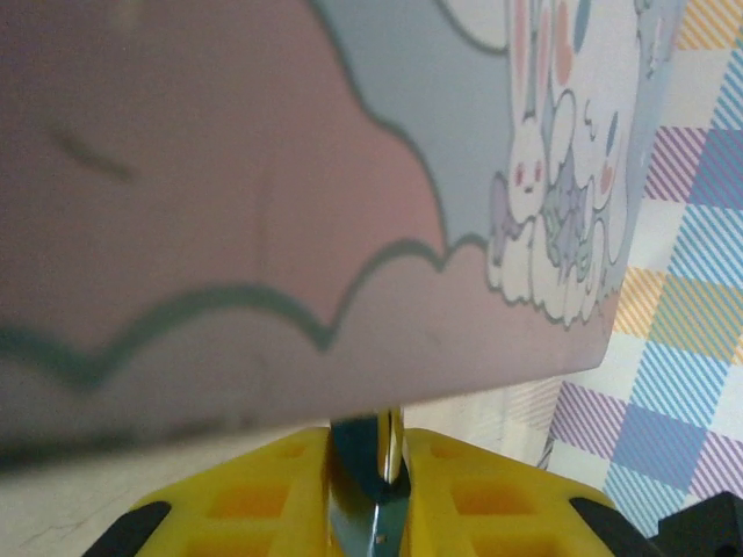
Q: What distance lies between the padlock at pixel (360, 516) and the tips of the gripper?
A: 1.5 centimetres
